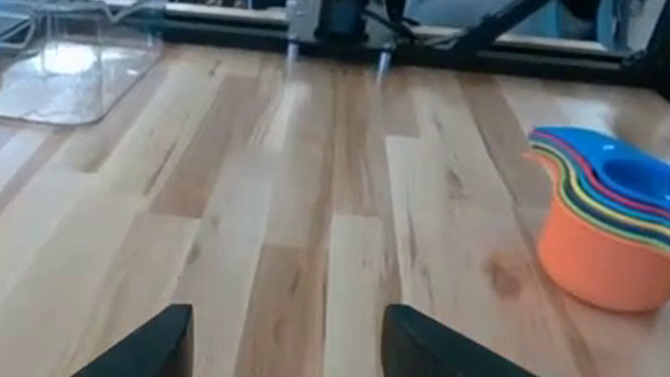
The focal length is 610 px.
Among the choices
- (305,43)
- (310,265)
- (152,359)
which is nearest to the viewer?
(152,359)

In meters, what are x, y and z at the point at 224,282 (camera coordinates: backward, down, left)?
(-0.351, 0.056, 0.066)

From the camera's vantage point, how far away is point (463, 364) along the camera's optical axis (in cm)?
8.3

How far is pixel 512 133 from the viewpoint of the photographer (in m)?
0.604

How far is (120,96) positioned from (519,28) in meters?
0.563

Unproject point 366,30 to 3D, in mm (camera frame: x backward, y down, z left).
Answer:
(-747, -187, -34)

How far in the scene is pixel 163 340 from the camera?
0.084m

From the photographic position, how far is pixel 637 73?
0.764 meters

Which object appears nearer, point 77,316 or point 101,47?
point 77,316

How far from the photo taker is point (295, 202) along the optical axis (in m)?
0.442

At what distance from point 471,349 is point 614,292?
1.030 feet

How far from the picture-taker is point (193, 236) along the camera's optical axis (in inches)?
15.22

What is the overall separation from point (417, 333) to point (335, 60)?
2.174 ft

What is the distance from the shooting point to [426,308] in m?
0.358

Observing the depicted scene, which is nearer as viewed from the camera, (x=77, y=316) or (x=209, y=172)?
(x=77, y=316)

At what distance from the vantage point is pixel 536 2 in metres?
0.716

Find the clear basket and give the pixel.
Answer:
[43,47]

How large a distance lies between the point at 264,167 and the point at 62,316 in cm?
21.6
